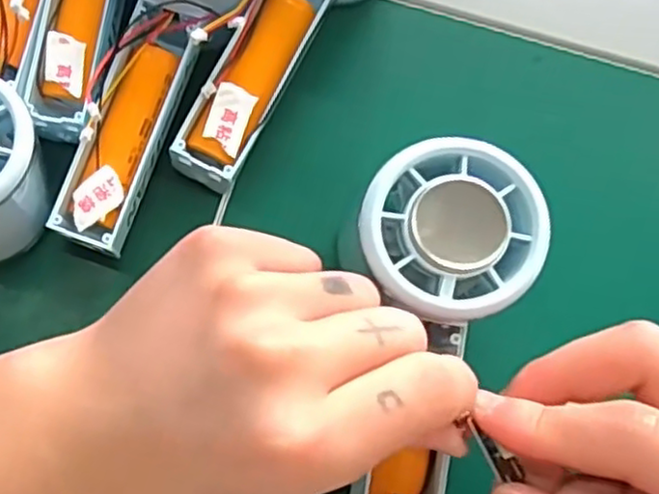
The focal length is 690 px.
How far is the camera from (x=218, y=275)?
19.4 cm

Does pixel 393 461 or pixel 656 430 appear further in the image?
pixel 393 461

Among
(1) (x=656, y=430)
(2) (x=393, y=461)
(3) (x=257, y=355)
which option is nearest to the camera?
(3) (x=257, y=355)

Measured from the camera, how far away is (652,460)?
0.191 m

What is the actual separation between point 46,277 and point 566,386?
18.8cm

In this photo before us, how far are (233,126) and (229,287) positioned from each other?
0.291 feet

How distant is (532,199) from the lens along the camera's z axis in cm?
23.7

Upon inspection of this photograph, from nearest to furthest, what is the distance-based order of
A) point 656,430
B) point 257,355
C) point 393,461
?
point 257,355 → point 656,430 → point 393,461

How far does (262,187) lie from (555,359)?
130mm

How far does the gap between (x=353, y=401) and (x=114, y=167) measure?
0.424 feet

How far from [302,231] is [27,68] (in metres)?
0.132

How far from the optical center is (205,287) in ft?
0.634

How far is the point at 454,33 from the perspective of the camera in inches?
13.40

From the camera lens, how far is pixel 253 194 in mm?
289

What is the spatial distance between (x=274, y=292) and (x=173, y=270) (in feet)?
0.109

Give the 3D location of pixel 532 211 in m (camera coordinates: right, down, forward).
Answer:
(0.060, -0.011, 0.236)

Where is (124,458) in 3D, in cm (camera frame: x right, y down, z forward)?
(-6.0, 6.2, 19.2)

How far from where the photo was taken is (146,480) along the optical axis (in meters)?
0.195

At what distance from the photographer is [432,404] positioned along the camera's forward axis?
19.0cm

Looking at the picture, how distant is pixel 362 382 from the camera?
0.184 meters

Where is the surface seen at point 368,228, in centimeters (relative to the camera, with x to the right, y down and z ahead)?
(1.0, -0.6, 22.9)
